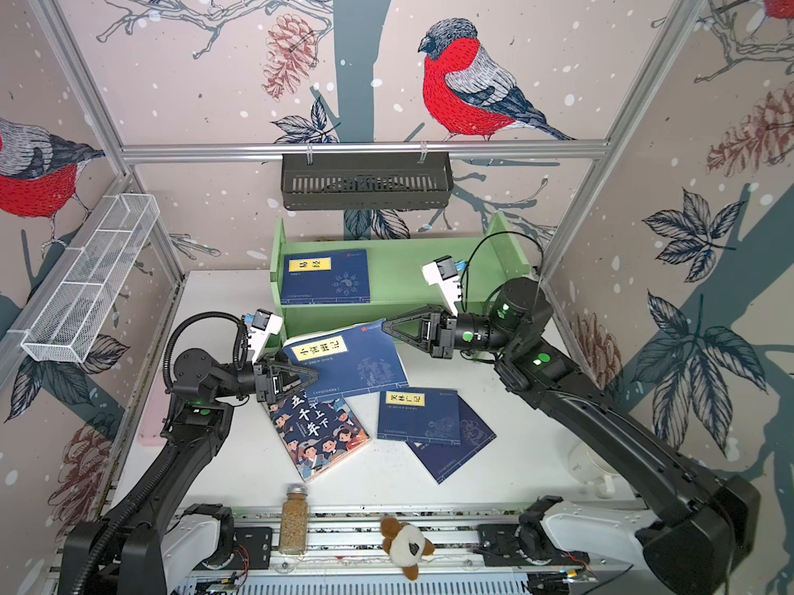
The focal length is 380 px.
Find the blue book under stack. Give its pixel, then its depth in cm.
(406, 414), 90.3 cm
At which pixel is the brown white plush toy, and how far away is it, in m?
(400, 540), 0.729 m
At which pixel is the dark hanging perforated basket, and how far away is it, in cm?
(330, 180), 107.7 cm
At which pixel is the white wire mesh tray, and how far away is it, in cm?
(89, 295), 76.3 cm
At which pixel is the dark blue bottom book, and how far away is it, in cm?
(441, 460), 84.5 cm
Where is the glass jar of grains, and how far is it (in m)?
(295, 516), 0.740 m
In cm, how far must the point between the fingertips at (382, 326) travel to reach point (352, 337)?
5.4
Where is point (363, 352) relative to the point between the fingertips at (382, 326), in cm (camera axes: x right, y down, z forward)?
-2.9, 4.4, 1.8
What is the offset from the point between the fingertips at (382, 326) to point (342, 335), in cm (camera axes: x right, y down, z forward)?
-6.3, 1.6, 2.0
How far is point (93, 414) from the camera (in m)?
0.874
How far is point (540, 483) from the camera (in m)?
0.819
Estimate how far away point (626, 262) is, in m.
0.912
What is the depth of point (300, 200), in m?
0.924
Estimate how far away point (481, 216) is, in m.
1.112
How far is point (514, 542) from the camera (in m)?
0.743
